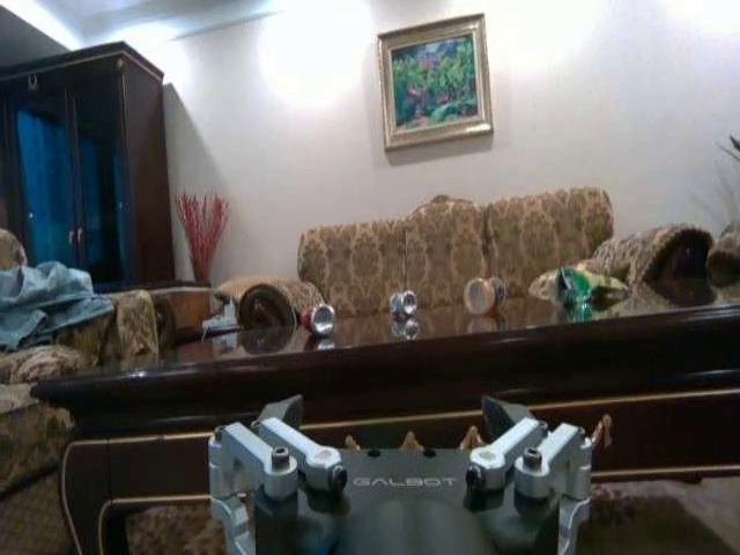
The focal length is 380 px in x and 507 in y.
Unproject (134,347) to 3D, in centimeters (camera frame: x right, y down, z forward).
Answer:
(-92.8, 18.3, 144.4)

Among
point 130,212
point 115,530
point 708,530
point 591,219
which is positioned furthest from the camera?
point 130,212

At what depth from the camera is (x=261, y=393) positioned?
685 millimetres

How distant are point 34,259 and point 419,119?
294.8cm

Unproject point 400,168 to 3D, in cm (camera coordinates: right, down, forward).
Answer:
(20.0, -65.5, 281.2)

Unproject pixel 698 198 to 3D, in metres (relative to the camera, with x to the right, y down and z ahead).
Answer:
(2.191, -0.437, 2.509)

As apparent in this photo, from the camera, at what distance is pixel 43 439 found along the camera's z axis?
3.497 feet

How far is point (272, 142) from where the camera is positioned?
2.953 m

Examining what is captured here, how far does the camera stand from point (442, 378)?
24.99 inches

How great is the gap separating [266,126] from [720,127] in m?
3.206

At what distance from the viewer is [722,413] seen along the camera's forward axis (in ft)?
1.912

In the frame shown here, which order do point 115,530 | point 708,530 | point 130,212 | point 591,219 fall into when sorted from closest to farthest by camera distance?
point 115,530 → point 708,530 → point 591,219 → point 130,212

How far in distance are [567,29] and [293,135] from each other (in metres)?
2.078

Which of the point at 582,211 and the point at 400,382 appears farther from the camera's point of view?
the point at 582,211

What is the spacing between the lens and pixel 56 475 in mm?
1136

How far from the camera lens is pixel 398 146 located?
280.7cm

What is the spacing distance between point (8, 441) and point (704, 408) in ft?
5.071

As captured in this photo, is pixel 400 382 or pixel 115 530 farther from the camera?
pixel 115 530

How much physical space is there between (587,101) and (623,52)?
13.15 inches

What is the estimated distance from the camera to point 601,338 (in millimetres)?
585

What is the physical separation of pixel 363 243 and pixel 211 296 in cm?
103.9

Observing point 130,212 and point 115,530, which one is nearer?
point 115,530

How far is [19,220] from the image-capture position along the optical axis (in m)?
2.810
